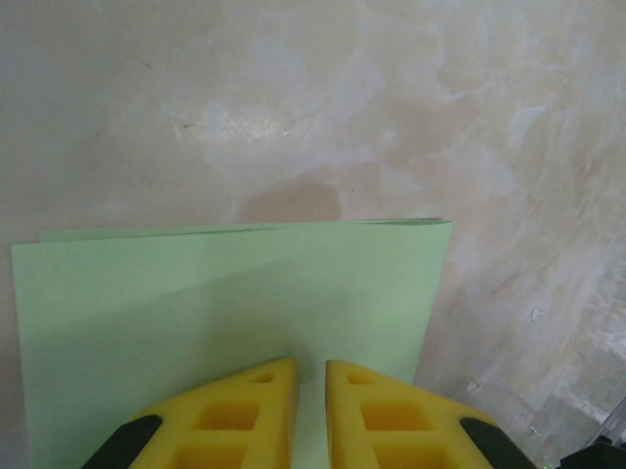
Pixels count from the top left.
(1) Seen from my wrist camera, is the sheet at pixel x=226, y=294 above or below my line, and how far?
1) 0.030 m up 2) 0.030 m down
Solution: 1
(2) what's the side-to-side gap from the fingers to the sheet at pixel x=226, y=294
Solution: 0.016 m left
